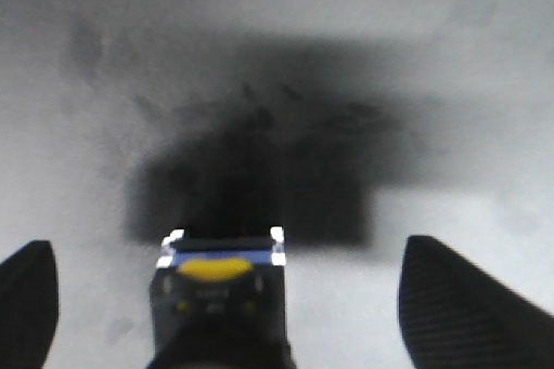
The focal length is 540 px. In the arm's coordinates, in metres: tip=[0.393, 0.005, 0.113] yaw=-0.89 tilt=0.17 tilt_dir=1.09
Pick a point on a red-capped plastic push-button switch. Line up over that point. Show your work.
Red-capped plastic push-button switch: at (217, 348)
Where the gripper would land: (232, 274)
Gap right in the picture ≈ -0.003 m
Gap up in the picture ≈ -0.008 m
Picture right, in the arm's axes = (cos(yaw), sin(yaw)) = (cos(-0.89), sin(-0.89)) = (0.629, -0.777)
Picture up, in the arm's axes = (-sin(yaw), cos(yaw)) = (0.777, 0.629)
Move = gap right · picture right + gap up · picture up = -0.003 · (0.629, -0.777) + (-0.008) · (0.777, 0.629) = (-0.008, -0.003) m
Goal = tip + move = (0.393, 0.005) + (-0.008, -0.003) = (0.385, 0.002) m
Distance to move = √((-0.008)² + (-0.003)²) = 0.009 m
Lined up already (within 0.02 m)? 0.009 < 0.02, so yes
